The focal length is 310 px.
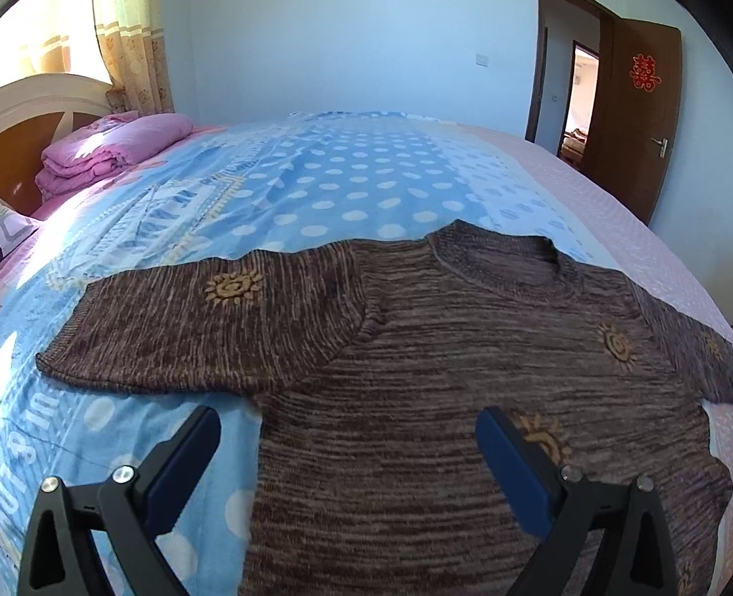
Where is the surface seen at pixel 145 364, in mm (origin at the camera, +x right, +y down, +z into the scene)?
(-162, 46, 180)

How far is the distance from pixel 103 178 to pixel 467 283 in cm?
103.4

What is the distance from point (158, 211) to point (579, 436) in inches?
22.21

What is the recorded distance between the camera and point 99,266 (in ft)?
0.918

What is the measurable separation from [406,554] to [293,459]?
0.080 metres

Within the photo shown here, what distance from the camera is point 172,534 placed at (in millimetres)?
103

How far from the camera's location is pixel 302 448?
0.502ft

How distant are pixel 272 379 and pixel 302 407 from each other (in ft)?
0.089

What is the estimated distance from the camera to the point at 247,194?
1.371 feet

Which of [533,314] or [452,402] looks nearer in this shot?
[452,402]

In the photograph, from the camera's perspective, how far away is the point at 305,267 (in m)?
0.274

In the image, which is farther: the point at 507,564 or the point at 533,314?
the point at 533,314

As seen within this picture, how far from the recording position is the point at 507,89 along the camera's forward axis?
167.7cm

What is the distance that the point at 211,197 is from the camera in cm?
41.4

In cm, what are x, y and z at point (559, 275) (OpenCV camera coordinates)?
(20.5, -2.7, 28.1)

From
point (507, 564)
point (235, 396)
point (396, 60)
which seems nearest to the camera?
point (507, 564)

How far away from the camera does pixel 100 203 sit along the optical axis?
45.2 cm

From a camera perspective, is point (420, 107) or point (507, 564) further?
point (420, 107)

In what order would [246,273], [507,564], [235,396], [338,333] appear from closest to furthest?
1. [507,564]
2. [235,396]
3. [338,333]
4. [246,273]

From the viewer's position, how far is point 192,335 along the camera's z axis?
0.207m

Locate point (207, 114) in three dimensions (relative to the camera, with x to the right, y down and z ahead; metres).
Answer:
(-1.138, -1.392, 1.768)

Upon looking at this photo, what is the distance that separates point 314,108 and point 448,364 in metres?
2.163

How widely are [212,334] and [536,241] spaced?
34.5 cm
